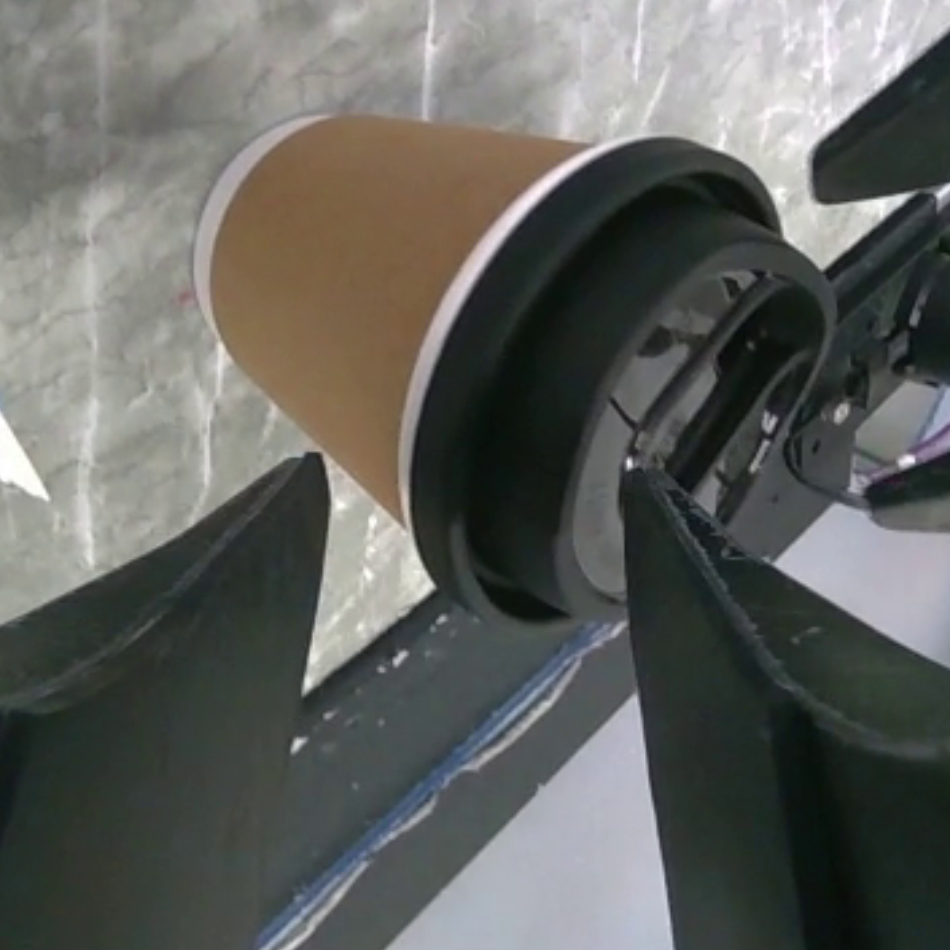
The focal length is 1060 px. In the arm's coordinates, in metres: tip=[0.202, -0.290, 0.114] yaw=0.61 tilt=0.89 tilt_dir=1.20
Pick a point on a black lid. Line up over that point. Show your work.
Black lid: at (585, 383)
Spot straight below the gripper: (436, 467)
Error right in the picture ≈ 0.015 m
Error up in the picture ≈ 0.014 m
Picture right, in the arm's axes = (cos(yaw), sin(yaw)) = (cos(0.61), sin(0.61)) = (0.820, 0.573)
Picture up, in the arm's axes = (-sin(yaw), cos(yaw)) = (-0.573, 0.820)
Move = error right × picture right + error up × picture up = 0.015 × (0.820, 0.573) + 0.014 × (-0.573, 0.820) = (0.004, 0.020) m
New position = tip + move = (0.202, -0.290) + (0.004, 0.020) = (0.206, -0.270) m
Distance to move = √(0.004² + 0.020²) = 0.02040 m
Lined up before the move (within 0.02 m)? 0.02040 ≥ 0.02, so no
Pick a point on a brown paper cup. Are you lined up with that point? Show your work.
Brown paper cup: at (343, 302)
Spot straight below the gripper: (436, 467)
Error right in the picture ≈ 0.007 m, after correcting for the viewing angle (in raw pixels, the point is left of the landing spot)
Error up in the picture ≈ 0.015 m
Picture right, in the arm's axes = (cos(yaw), sin(yaw)) = (cos(0.61), sin(0.61)) = (0.820, 0.573)
Picture up, in the arm's axes = (-sin(yaw), cos(yaw)) = (-0.573, 0.820)
Move = error right × picture right + error up × picture up = 0.007 × (0.820, 0.573) + 0.015 × (-0.573, 0.820) = (-0.003, 0.016) m
New position = tip + move = (0.202, -0.290) + (-0.003, 0.016) = (0.199, -0.274) m
Distance to move = √((-0.003)² + 0.016²) = 0.016 m
Lined up (within 0.02 m)? 0.016 < 0.02, so yes
